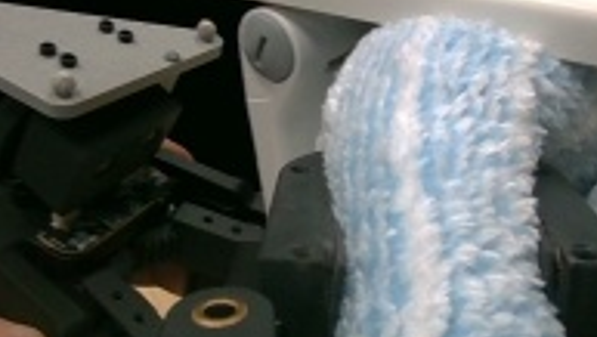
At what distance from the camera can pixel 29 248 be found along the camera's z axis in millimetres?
201

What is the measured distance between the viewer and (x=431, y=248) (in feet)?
0.248

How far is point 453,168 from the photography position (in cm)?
8.0

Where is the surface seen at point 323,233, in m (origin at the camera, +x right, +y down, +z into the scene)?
(0.003, 0.008, 0.082)

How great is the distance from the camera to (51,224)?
206 mm

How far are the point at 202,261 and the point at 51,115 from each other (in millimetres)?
69

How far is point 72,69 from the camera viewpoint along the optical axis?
193 mm

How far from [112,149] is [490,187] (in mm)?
145

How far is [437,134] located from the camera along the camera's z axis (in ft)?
0.268

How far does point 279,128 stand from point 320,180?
45 millimetres

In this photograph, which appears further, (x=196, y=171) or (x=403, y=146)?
(x=196, y=171)

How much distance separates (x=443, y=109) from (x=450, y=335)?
1.11 inches

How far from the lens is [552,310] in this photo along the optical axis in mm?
74

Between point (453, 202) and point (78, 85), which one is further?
point (78, 85)

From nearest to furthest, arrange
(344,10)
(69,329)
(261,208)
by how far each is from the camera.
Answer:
(344,10)
(69,329)
(261,208)

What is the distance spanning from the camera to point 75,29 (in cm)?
20.6

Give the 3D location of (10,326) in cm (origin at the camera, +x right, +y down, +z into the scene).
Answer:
(-7.9, 4.4, 19.4)
